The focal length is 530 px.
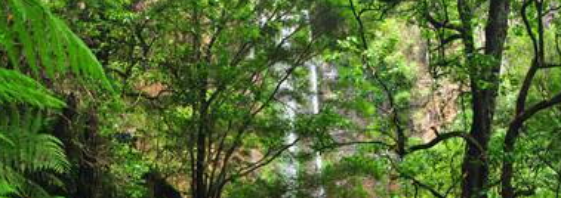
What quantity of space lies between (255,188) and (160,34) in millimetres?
3435

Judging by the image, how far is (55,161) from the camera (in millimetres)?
3123

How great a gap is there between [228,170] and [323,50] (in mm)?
2775

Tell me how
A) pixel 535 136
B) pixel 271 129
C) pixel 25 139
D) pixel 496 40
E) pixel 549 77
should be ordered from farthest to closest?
pixel 549 77 → pixel 271 129 → pixel 496 40 → pixel 535 136 → pixel 25 139

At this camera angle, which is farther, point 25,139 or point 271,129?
point 271,129

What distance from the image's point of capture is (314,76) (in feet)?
67.8

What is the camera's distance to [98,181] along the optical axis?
497cm

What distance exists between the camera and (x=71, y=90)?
15.1 feet

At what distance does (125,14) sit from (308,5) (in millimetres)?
4379

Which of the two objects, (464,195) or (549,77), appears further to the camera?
(549,77)

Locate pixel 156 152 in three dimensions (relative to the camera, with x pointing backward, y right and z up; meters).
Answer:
(-8.16, -1.95, -0.85)

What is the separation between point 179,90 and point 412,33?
2057 centimetres

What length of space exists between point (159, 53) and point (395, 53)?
18602mm

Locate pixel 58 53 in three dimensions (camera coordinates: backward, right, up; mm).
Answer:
(-1154, -493, 100)

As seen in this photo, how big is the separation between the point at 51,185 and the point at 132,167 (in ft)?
2.80

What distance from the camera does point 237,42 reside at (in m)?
9.53

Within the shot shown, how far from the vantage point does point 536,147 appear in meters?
6.83

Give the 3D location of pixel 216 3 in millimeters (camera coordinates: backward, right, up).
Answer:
(-6984, -845, 1249)

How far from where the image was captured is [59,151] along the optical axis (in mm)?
3158

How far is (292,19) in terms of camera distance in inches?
374

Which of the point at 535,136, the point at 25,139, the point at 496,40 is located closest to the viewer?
the point at 25,139

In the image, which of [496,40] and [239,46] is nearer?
[496,40]

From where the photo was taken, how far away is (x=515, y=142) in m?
6.83
